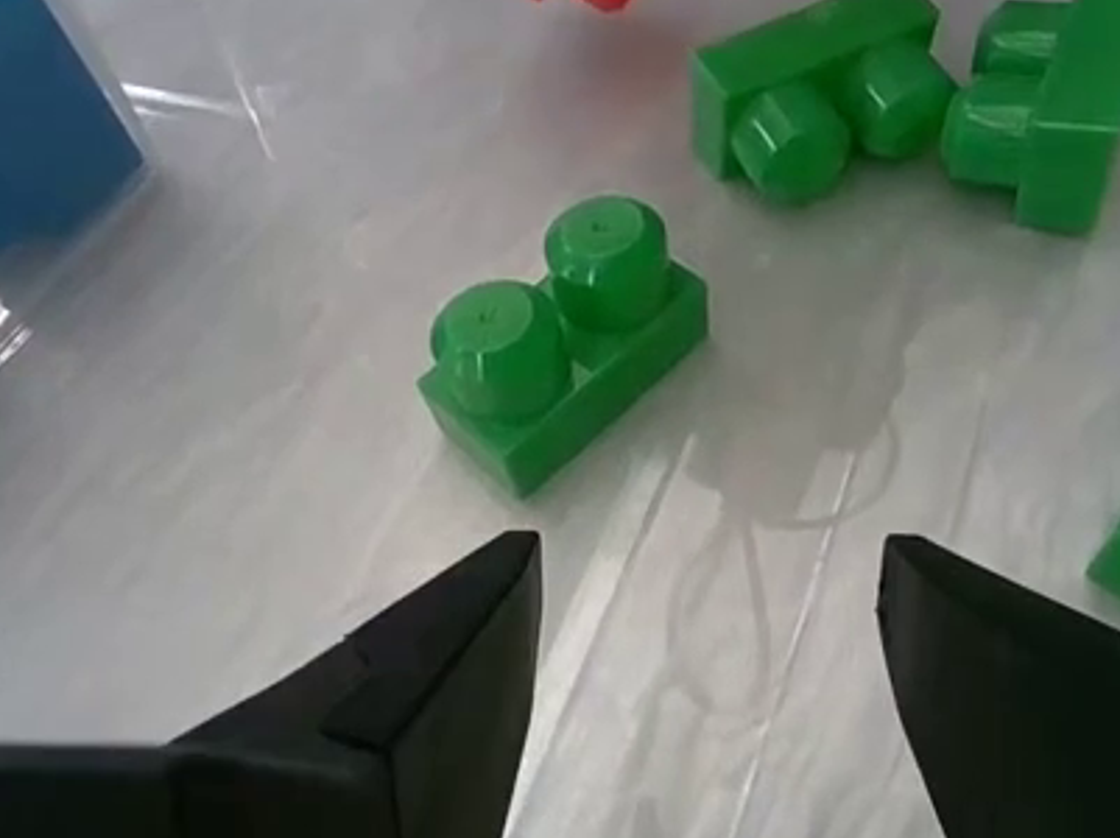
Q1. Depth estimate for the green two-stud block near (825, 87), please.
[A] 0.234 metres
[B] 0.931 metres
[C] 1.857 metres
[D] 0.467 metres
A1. [A] 0.234 metres

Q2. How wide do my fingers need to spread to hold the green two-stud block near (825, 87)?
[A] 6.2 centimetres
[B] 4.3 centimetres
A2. [B] 4.3 centimetres

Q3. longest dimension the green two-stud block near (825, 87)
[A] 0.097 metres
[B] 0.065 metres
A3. [B] 0.065 metres

